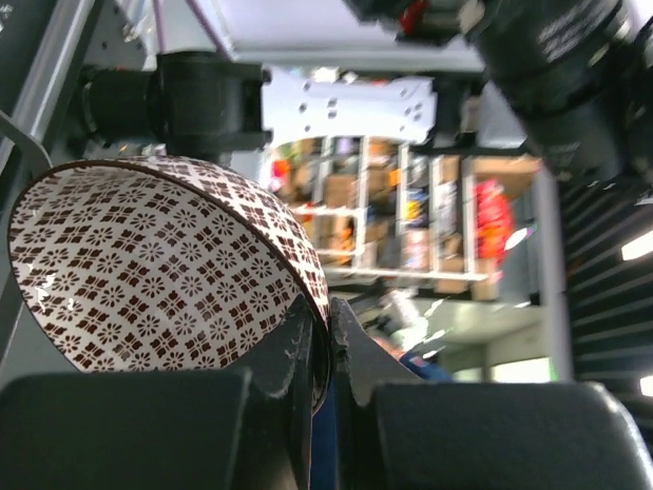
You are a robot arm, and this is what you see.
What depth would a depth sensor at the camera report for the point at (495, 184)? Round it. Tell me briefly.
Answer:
Around 410 cm.
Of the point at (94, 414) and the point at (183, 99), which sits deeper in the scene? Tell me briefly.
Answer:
The point at (183, 99), it's more distant.
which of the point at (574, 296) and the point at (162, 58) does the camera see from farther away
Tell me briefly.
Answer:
The point at (574, 296), by depth.
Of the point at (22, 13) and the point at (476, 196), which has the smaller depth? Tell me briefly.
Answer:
It looks like the point at (22, 13) is nearer.
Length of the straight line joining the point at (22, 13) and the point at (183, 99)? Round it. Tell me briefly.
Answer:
I get 13 cm.
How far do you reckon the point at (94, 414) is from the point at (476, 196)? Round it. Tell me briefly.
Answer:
Straight line: 436 cm.
